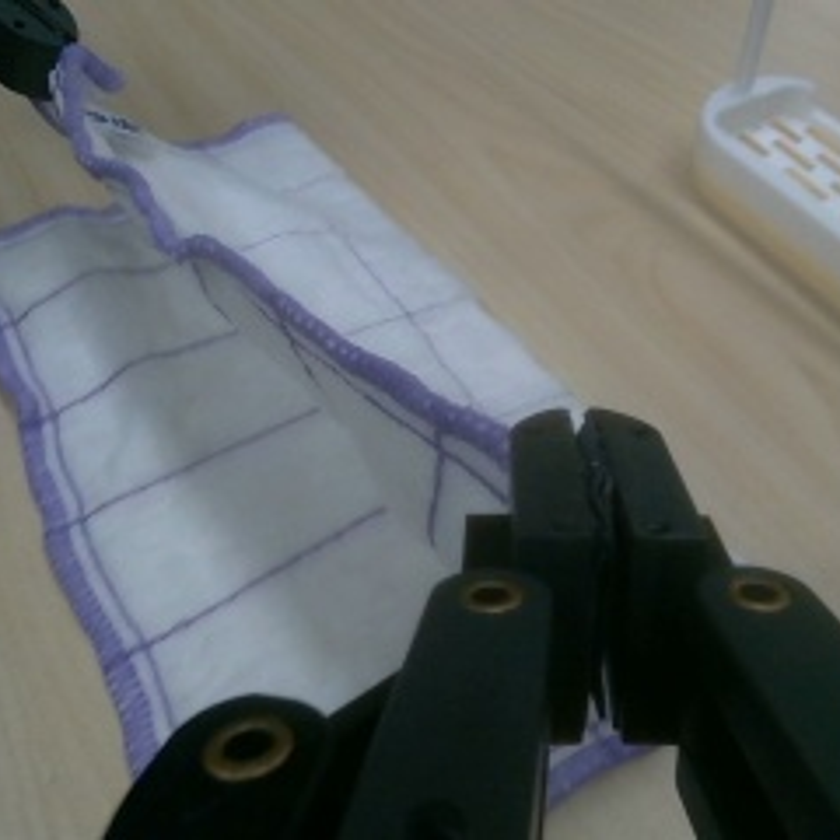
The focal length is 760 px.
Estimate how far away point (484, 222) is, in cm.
28.7
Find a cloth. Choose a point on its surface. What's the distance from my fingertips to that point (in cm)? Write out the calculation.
Where the fingertips would meet: pixel (566, 464), depth ≈ 11.2 cm
Cloth: pixel (267, 383), depth ≈ 23.8 cm
Ahead = object depth − fingertip depth = 23.8 − 11.2 = 12.6 cm
Right of the fingertips ≈ -8.3 cm
Down from the fingertips ≈ -1.8 cm
Distance = √(ahead² + right² + down²) = √(12.6² + (-8.3)² + (-1.8)²) = 15.2 cm
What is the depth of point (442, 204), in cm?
29.2
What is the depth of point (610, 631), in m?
0.082
